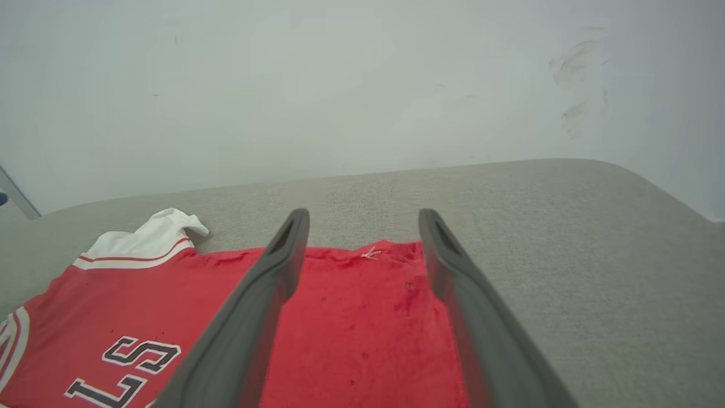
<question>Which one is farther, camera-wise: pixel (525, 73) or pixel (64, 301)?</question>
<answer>Looks like pixel (525, 73).</answer>
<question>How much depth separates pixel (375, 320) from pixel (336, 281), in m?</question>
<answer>Looks like 0.038 metres.</answer>
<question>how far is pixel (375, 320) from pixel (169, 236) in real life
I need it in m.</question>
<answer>The distance is about 0.287 metres.</answer>
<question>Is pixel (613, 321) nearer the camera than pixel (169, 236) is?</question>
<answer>yes</answer>
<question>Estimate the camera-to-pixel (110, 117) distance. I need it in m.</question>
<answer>Somewhere near 0.614 metres.</answer>
